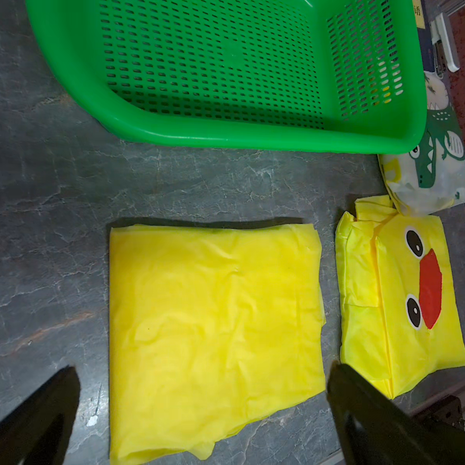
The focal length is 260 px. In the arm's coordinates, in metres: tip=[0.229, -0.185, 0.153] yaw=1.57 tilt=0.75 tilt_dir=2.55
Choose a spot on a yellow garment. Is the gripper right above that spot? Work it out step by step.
Yellow garment: at (218, 318)
Going straight down, the gripper lands at: (128, 317)
Gap right in the picture: about 0.084 m
Gap up in the picture: about -0.008 m
Picture right, in the arm's axes = (cos(yaw), sin(yaw)) = (cos(1.57), sin(1.57)) = (0.001, 1.000)
Picture up, in the arm's axes = (-sin(yaw), cos(yaw)) = (-1.000, 0.001)
Move = gap right * picture right + gap up * picture up = 0.084 * (0.001, 1.000) + (-0.008) * (-1.000, 0.001) = (0.008, 0.084) m
New position = tip + move = (0.229, -0.185) + (0.008, 0.084) = (0.237, -0.101) m
Length of the move = sqrt(0.008^2 + 0.084^2) = 0.084 m
Lined up (within 0.02 m)? 0.084 >= 0.02, so no
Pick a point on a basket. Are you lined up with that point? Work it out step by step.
Basket: at (272, 74)
Going straight down, the gripper lands at: (128, 317)
Gap right in the picture: about 0.163 m
Gap up in the picture: about 0.254 m
Picture right, in the arm's axes = (cos(yaw), sin(yaw)) = (cos(1.57), sin(1.57)) = (0.001, 1.000)
Picture up, in the arm's axes = (-sin(yaw), cos(yaw)) = (-1.000, 0.001)
Move = gap right * picture right + gap up * picture up = 0.163 * (0.001, 1.000) + 0.254 * (-1.000, 0.001) = (-0.254, 0.163) m
New position = tip + move = (0.229, -0.185) + (-0.254, 0.163) = (-0.025, -0.022) m
Length of the move = sqrt((-0.254)^2 + 0.163^2) = 0.302 m
Lined up (within 0.02 m)? 0.302 >= 0.02, so no
